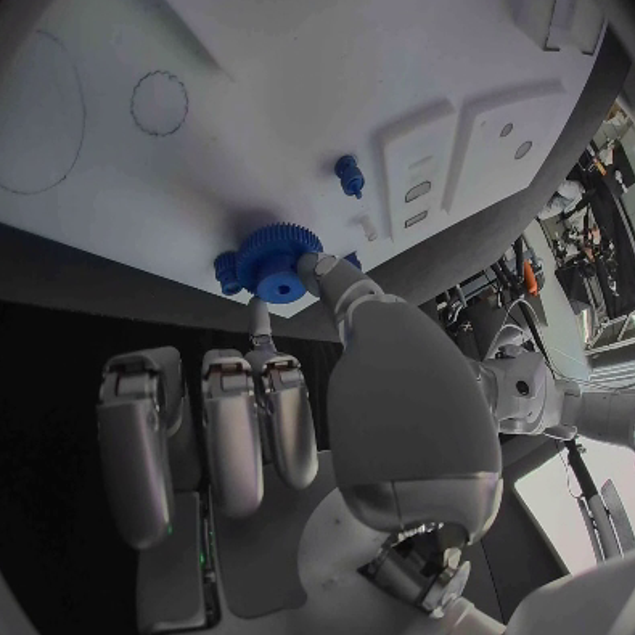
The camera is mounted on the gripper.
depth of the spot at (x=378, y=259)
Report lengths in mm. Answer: approx. 244 millimetres
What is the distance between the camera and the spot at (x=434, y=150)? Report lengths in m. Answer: approx. 0.115 metres
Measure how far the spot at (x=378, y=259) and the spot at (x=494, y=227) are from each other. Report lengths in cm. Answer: approx. 25.1 centimetres
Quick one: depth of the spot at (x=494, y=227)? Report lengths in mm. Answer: approx. 292 millimetres
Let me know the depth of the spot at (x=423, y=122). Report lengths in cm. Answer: approx. 9.6 centimetres
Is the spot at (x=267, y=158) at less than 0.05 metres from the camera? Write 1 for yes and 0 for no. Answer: 0
